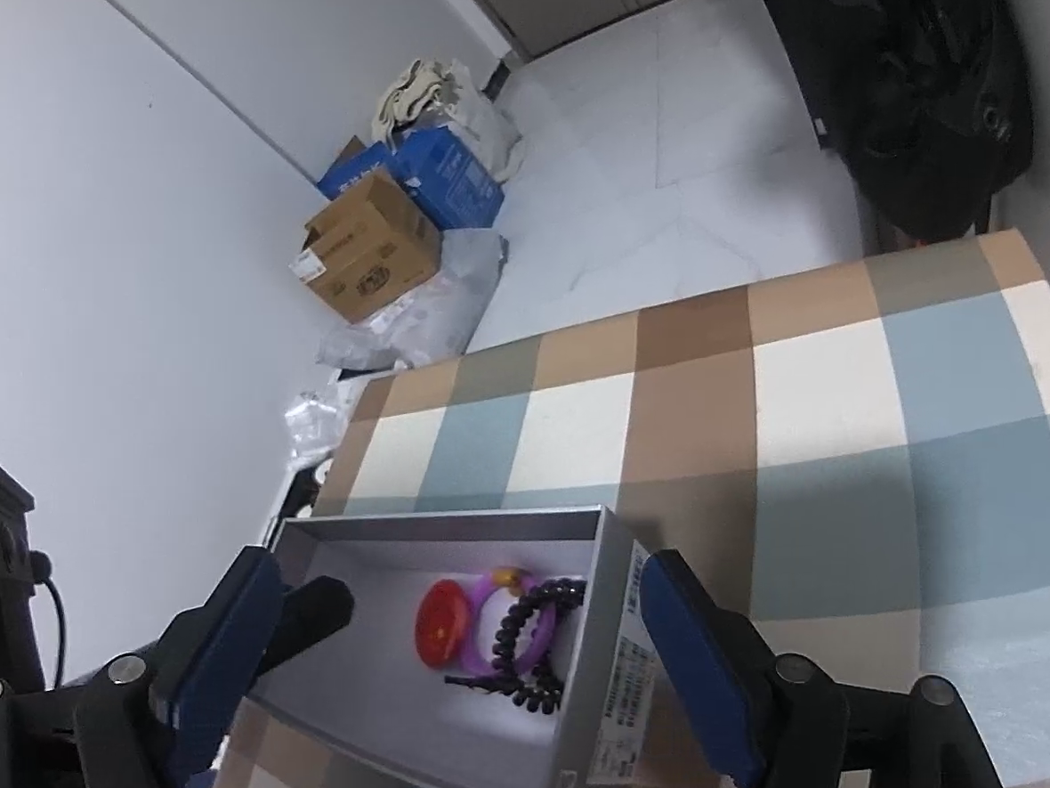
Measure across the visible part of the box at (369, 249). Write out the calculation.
True size ≈ 28.9 cm
Opposite edges: (318, 295), (416, 207)
Apparent size = sqrt((416 - 318)^2 + (295 - 207)^2) = 132 px
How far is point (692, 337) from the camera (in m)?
0.252
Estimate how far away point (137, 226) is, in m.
0.928
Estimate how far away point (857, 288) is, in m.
0.198
